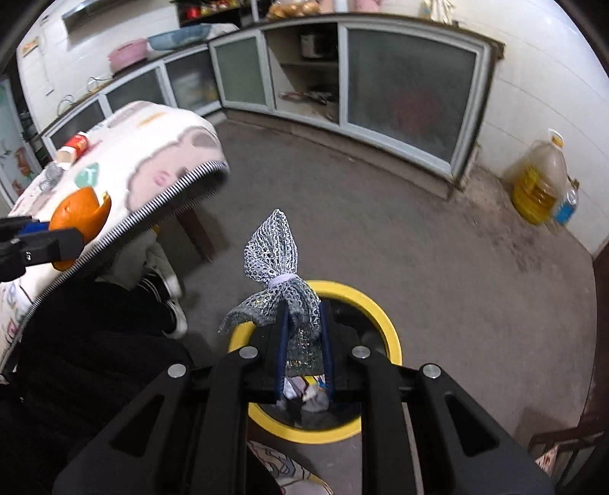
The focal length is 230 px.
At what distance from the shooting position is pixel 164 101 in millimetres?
1220

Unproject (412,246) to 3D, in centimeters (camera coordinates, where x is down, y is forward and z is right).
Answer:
(-0.7, 77.2, 38.4)

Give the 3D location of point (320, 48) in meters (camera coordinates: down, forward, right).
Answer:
(-1.173, 1.007, 0.096)

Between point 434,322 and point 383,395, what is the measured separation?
681 millimetres

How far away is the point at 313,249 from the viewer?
2.616 ft

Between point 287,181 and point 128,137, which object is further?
point 287,181

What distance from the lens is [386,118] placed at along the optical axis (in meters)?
0.87

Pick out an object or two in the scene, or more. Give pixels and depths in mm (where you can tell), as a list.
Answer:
- patterned cream tablecloth (160, 152): 278 mm
- tied silver mesh bow (276, 282)

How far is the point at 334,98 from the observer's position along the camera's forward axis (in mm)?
1145

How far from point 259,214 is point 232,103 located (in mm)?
1192

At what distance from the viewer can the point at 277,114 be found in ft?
4.20

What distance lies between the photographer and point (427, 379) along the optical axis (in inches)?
2.35

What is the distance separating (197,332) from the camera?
633mm

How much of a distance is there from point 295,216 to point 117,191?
0.69 meters

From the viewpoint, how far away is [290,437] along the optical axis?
0.25 meters

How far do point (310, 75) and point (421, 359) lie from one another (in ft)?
5.58

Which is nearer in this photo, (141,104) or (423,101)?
(141,104)

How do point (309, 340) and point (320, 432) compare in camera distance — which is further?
point (320, 432)
